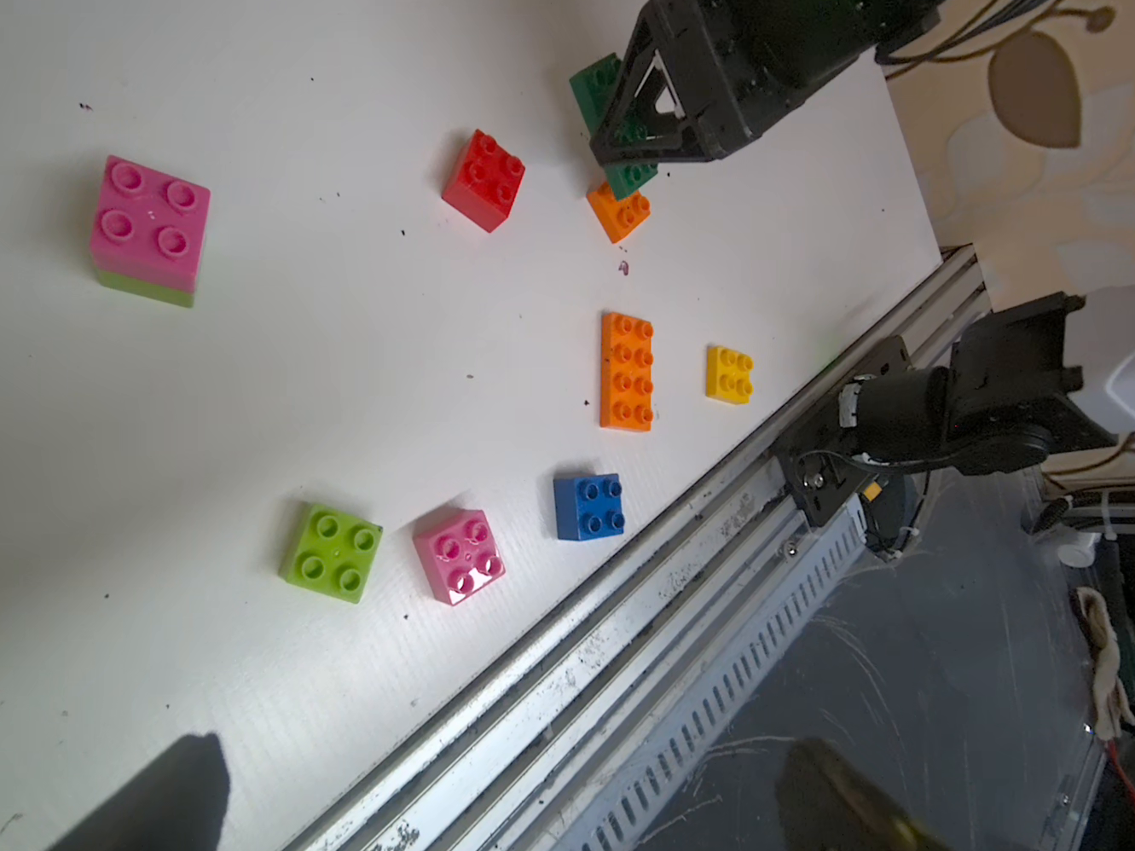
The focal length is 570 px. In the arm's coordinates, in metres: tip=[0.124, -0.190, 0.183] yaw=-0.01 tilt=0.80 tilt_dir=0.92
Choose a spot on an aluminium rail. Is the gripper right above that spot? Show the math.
Aluminium rail: at (571, 668)
Spot straight below the gripper: (288, 626)
Offset right in the picture: about 0.146 m
Offset up in the picture: about -0.032 m
Picture right, in the arm's axes = (cos(yaw), sin(yaw)) = (cos(-0.01), sin(-0.01)) = (1.000, -0.010)
Picture up, in the arm's axes = (-sin(yaw), cos(yaw)) = (0.010, 1.000)
Move = offset right * picture right + offset up * picture up = 0.146 * (1.000, -0.010) + (-0.032) * (0.010, 1.000) = (0.146, -0.033) m
Target = tip + move = (0.124, -0.190) + (0.146, -0.033) = (0.270, -0.223) m
Distance to move = sqrt(0.146^2 + (-0.033)^2) = 0.150 m
Lined up (within 0.02 m)? 0.150 >= 0.02, so no
